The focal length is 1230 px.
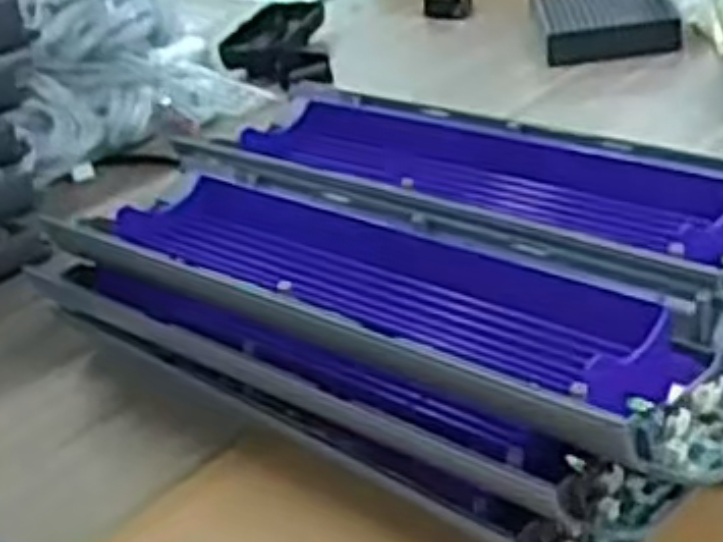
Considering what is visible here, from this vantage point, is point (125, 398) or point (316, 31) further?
point (316, 31)

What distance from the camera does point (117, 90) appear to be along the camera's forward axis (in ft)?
2.64

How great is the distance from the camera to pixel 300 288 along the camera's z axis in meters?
0.42

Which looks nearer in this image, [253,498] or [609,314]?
[609,314]

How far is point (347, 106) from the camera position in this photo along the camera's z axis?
1.918ft

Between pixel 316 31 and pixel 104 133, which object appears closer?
pixel 104 133

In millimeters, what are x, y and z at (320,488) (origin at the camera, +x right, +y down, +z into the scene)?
(-14, 77, 438)

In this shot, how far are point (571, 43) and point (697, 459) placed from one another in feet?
1.76

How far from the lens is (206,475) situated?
0.46 metres

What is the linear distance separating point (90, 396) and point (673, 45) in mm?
480

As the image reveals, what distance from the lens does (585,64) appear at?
86.7cm

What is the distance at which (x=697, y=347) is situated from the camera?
389mm

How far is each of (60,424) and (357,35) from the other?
54.2 centimetres

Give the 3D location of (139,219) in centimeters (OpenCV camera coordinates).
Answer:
(-9.0, -2.1, 50.3)

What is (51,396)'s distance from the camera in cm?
56.5

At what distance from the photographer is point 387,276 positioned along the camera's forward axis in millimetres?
425

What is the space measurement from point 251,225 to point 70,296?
0.331ft

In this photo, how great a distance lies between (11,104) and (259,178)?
292mm

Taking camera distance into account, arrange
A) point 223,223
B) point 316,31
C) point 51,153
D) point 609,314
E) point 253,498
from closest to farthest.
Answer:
point 609,314, point 253,498, point 223,223, point 51,153, point 316,31

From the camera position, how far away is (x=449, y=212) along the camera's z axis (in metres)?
0.46

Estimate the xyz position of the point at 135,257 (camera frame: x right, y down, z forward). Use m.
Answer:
(-0.087, -0.005, 0.472)

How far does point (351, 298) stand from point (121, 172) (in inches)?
16.37

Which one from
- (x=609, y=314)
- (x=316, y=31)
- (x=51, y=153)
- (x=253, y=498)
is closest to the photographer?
(x=609, y=314)
